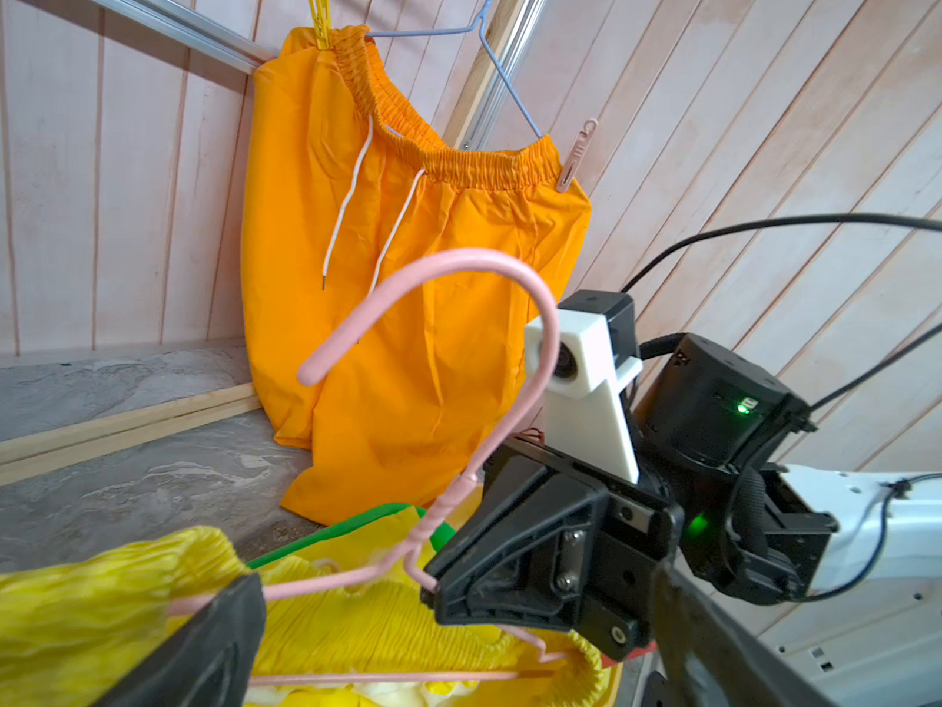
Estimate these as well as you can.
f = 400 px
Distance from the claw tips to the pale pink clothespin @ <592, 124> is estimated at 42.0 cm.
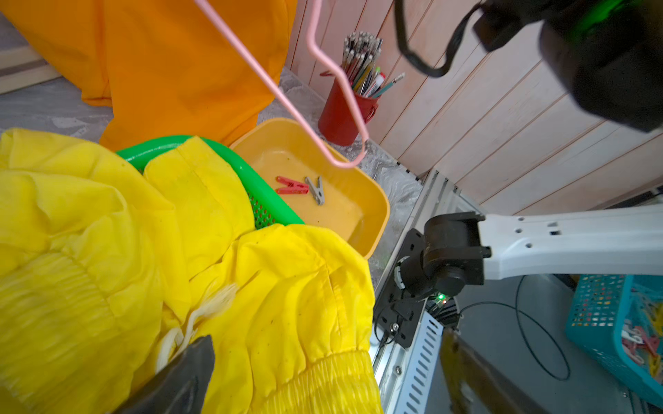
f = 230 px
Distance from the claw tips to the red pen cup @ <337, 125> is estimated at 43.3 cm.
